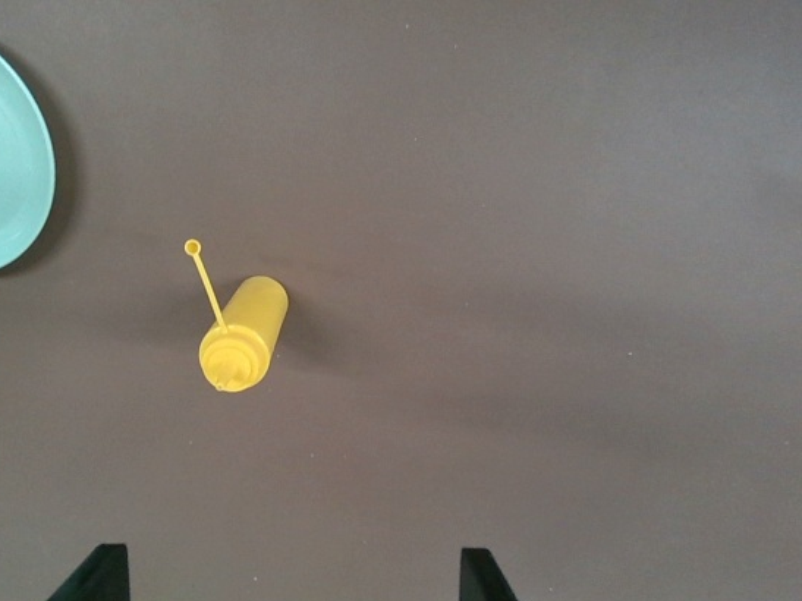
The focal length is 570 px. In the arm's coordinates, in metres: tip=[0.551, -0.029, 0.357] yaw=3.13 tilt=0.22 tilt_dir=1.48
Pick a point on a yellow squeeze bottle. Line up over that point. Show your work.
Yellow squeeze bottle: pixel (236, 348)
Going straight down, the gripper lands at: (327, 288)
Error right in the picture ~ -0.055 m
Error up in the picture ~ -0.008 m
Picture right, in the arm's axes = (cos(yaw), sin(yaw)) = (cos(3.13), sin(3.13)) = (-1.000, 0.012)
Picture up, in the arm's axes = (-sin(yaw), cos(yaw)) = (-0.012, -1.000)
Move = error right * picture right + error up * picture up = -0.055 * (-1.000, 0.012) + (-0.008) * (-0.012, -1.000) = (0.055, 0.007) m
Target = tip + move = (0.551, -0.029) + (0.055, 0.007) = (0.606, -0.022) m
Length of the move = sqrt(0.055**2 + 0.007**2) = 0.055 m
Lined up to begin with (within 0.02 m)? 0.055 >= 0.02, so no
